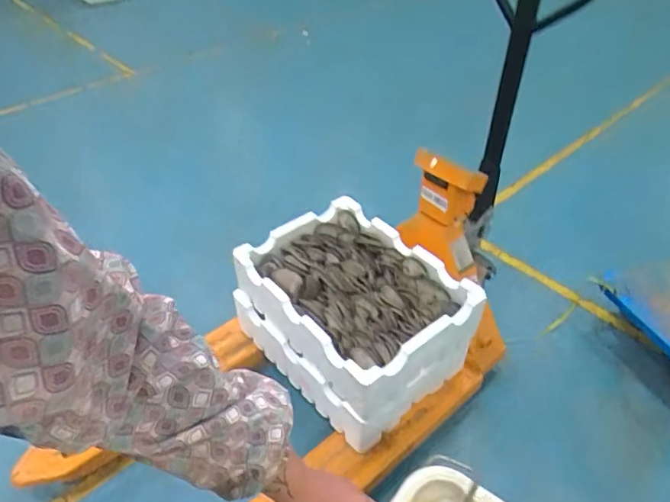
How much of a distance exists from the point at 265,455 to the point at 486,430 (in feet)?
4.168

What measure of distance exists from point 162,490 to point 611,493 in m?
1.243

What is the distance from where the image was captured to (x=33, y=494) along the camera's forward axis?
132.7 centimetres

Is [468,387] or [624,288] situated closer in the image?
[468,387]

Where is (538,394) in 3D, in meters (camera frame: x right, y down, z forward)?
(0.635, 0.449, 1.619)

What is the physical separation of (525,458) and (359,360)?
27.46 inches

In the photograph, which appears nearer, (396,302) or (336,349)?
(336,349)

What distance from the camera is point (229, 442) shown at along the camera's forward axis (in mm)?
438

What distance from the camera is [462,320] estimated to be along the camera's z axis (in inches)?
50.08

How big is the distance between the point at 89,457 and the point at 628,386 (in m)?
1.614

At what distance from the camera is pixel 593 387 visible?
1.652 m

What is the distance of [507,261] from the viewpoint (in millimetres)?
1943

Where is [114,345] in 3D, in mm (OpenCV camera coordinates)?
(-146, 62, 342)

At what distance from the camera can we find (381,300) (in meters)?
1.395

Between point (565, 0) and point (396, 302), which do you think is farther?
point (396, 302)

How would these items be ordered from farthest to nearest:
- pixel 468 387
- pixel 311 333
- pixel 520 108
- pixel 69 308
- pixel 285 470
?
pixel 520 108 > pixel 468 387 > pixel 311 333 > pixel 285 470 > pixel 69 308

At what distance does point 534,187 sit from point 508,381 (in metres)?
1.100

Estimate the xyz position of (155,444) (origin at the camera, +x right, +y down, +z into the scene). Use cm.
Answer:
(-14.2, 15.3, 41.1)

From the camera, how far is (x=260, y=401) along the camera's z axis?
46.8 centimetres

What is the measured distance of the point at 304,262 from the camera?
4.977ft

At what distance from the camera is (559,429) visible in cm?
156.1

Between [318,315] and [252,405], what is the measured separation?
89.6 centimetres

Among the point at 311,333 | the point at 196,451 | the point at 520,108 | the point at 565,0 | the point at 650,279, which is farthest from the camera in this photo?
the point at 520,108
